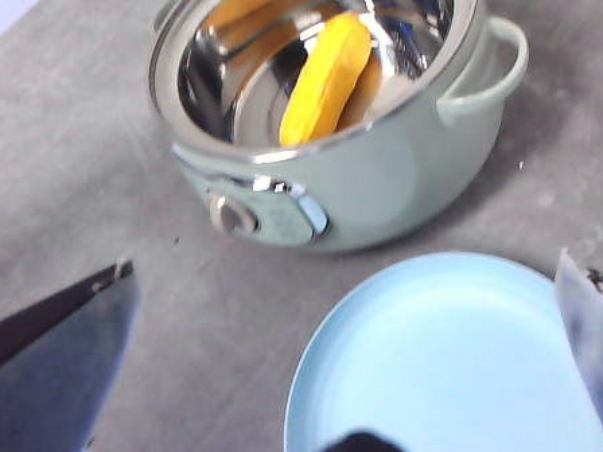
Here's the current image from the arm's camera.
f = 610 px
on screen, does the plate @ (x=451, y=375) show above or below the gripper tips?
Below

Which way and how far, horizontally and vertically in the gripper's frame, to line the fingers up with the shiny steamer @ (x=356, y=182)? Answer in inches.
Right: 0.1 in, down: 2.9 in

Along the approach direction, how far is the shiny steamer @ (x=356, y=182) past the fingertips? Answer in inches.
8.7 in

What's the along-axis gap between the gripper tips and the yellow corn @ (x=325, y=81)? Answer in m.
0.322 m

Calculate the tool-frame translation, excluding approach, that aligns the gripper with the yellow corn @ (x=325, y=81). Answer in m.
Left: 0.020 m, down: 0.035 m

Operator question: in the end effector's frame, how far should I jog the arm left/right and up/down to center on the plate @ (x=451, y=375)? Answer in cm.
Right: 6.2 cm, down: 18.8 cm

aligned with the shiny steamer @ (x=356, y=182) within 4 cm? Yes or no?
No

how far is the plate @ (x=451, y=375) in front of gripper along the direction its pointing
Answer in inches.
7.3 in

